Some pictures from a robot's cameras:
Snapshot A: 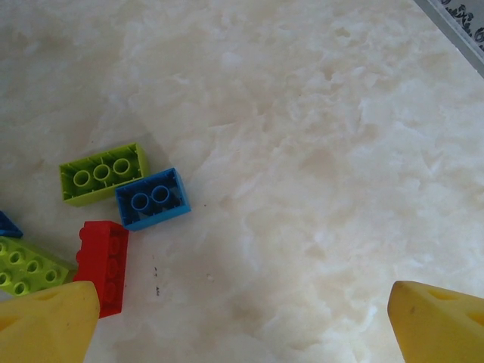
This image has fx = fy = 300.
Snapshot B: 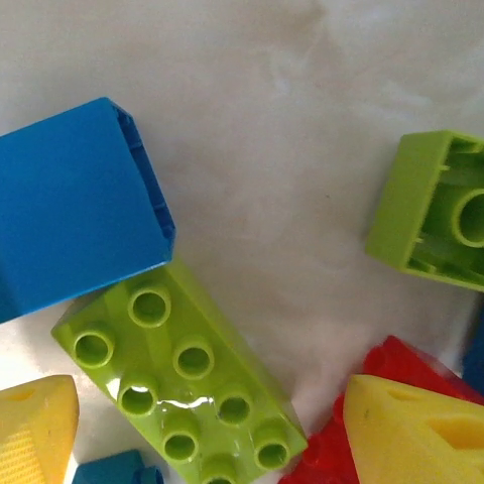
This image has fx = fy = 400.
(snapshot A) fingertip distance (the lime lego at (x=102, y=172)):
19 centimetres
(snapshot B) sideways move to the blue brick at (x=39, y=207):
left: 3 centimetres
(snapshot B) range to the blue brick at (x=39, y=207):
7 centimetres
